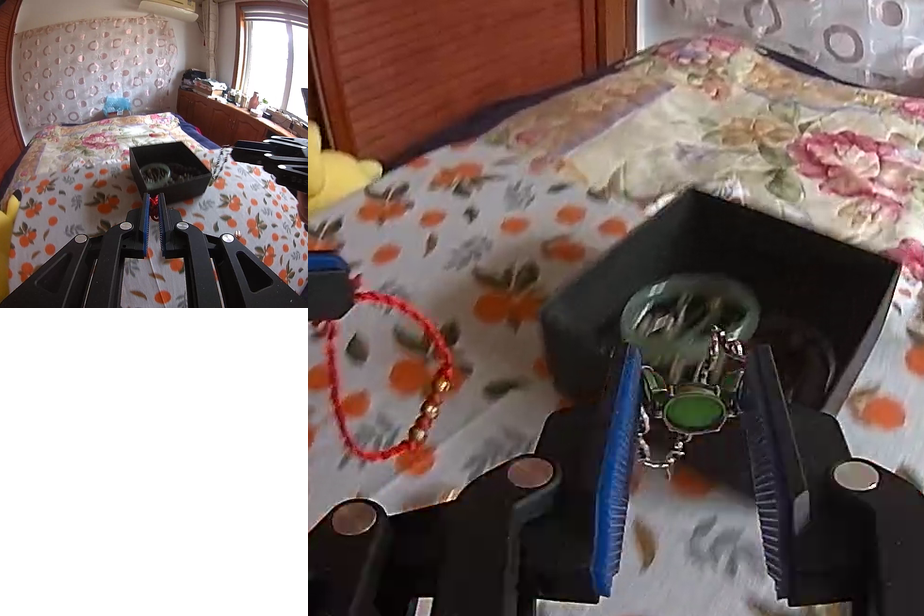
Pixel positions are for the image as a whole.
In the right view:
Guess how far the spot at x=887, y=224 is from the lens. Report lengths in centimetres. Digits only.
84.4
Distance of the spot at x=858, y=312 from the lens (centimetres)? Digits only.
27.7
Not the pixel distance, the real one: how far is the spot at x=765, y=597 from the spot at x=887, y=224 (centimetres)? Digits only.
77.9
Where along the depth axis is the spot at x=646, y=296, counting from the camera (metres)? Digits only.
0.315
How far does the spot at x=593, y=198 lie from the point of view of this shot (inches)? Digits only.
16.4
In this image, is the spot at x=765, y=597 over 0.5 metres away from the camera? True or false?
false
